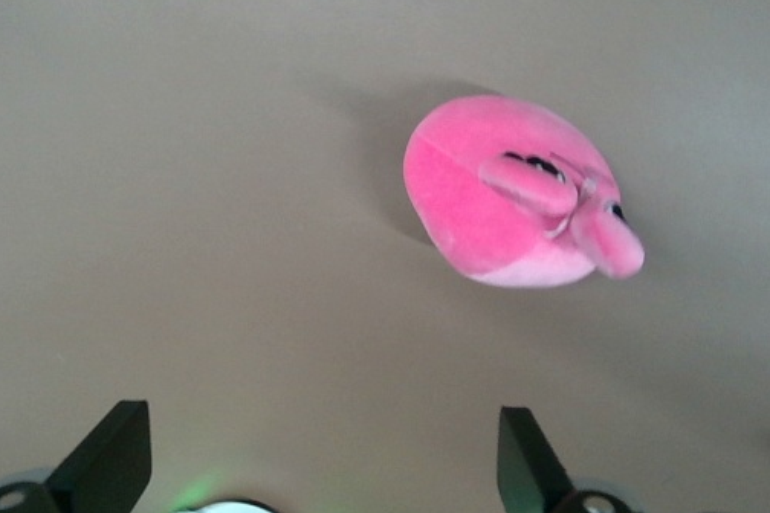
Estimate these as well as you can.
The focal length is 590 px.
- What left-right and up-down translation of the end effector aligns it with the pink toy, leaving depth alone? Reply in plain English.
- The gripper is lined up with the pink toy once it moves 10.5 cm to the right and 6.2 cm up.
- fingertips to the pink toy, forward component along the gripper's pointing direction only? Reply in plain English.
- Counting only the direction the gripper points, the pink toy is ahead of the jaw tips by 21.6 cm.
